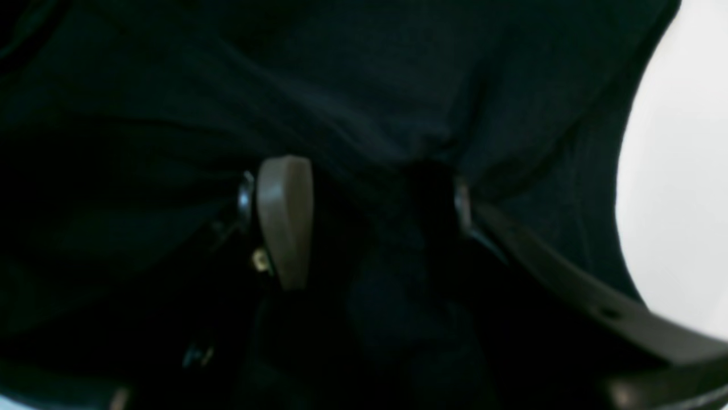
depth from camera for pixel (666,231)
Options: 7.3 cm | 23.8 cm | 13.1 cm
13.1 cm
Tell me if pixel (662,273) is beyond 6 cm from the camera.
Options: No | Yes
Yes
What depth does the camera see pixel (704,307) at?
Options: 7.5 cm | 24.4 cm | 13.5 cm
13.5 cm
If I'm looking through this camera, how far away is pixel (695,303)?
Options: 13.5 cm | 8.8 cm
13.5 cm
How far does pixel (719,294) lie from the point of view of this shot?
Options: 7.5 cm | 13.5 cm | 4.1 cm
13.5 cm
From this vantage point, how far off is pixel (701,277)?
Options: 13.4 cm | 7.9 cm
13.4 cm
